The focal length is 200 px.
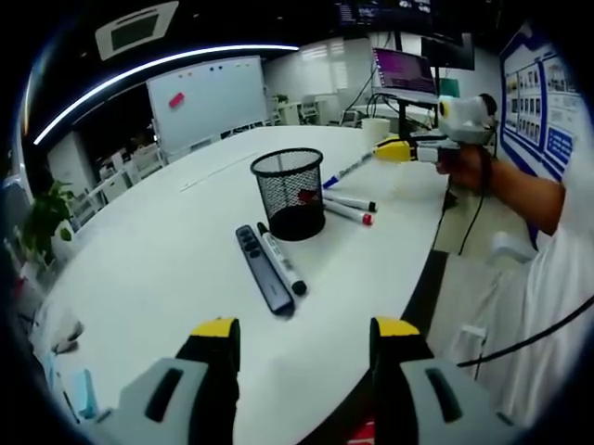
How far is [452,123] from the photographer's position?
0.192m

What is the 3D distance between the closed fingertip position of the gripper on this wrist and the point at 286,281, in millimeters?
83

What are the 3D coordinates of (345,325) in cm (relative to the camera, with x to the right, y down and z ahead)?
(3.7, 9.1, 15.8)

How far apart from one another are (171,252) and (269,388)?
26.6 centimetres

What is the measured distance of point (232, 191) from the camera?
0.412 metres

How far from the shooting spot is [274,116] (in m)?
3.642

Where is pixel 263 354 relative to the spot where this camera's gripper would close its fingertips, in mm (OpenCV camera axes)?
(-34, 64, 19)

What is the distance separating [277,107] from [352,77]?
200.5 cm

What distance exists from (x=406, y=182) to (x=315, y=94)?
5319 mm

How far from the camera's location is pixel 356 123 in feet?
6.789

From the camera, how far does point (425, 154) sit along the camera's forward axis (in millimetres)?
228

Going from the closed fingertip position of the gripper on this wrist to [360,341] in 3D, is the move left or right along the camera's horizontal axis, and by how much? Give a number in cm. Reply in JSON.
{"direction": "right", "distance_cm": 5.1}

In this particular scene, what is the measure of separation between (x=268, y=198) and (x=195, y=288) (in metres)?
0.147

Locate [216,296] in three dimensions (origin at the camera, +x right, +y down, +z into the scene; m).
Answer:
(-0.101, 0.081, 0.200)

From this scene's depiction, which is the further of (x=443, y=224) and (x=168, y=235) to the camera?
(x=443, y=224)

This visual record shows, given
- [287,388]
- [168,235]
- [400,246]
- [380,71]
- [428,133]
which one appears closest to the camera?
[287,388]

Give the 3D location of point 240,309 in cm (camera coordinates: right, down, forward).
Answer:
(-6.7, 8.7, 18.4)

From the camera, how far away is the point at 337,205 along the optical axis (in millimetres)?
288

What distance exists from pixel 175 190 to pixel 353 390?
0.638 metres

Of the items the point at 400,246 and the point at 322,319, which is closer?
the point at 322,319

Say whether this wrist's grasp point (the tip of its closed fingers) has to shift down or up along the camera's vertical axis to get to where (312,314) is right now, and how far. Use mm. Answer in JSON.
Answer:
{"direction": "down", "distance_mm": 34}

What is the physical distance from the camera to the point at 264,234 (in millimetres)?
252

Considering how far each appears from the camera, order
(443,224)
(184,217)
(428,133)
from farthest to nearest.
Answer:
(443,224), (184,217), (428,133)

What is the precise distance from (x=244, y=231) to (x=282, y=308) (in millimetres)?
134

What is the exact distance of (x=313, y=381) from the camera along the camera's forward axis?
12.0cm

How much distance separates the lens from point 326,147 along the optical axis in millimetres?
573

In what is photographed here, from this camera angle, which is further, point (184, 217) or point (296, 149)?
point (184, 217)
